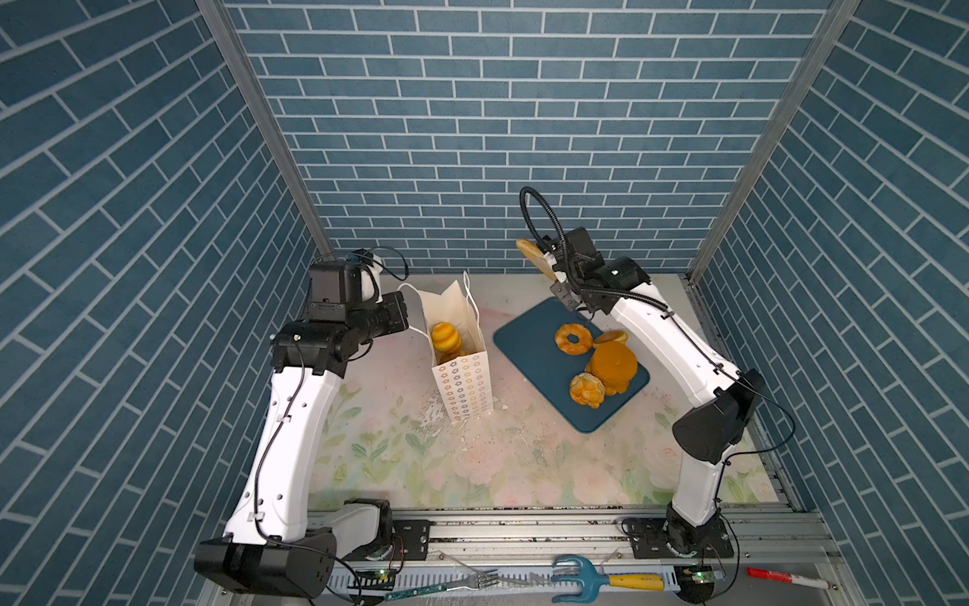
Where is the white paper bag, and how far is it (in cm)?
(460, 358), 72.4 cm
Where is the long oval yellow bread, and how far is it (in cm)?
(446, 341), 89.7 cm
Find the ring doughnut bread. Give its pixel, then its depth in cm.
(586, 339), 104.7 cm
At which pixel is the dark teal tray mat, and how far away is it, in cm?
(529, 339), 106.9 cm
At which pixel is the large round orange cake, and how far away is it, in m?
(615, 363), 0.923 m
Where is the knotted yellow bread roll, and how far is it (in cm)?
(587, 389), 89.3 cm
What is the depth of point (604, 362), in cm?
92.9
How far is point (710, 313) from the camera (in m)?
1.206
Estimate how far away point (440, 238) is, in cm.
117.5
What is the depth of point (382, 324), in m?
0.604
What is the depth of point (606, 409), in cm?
92.6
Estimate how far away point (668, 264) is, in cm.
126.3
